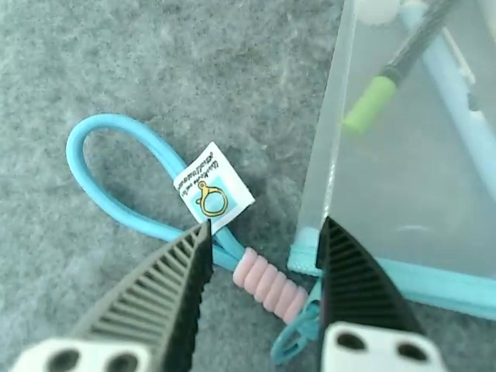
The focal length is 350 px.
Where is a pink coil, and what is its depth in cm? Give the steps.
Location: (281, 297)
Endpoints: (239, 263), (299, 310)
Size in pixels = sqrt((299 - 239)**2 + (310 - 263)**2) = 76 px
Real size ~ 3.0 cm
Depth = focal length * real size / size in pixels = 350 * 3.0 / 76 = 13.8 cm
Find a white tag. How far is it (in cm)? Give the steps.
Location: (211, 187)
Endpoints: (187, 206), (235, 171)
Size in pixels = sqrt((235 - 187)**2 + (206 - 171)**2) = 59 px
Real size ~ 2.6 cm
Depth = focal length * real size / size in pixels = 350 * 2.6 / 59 = 15.4 cm
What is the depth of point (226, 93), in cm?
17.7
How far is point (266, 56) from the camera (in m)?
0.181
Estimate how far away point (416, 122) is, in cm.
16.3
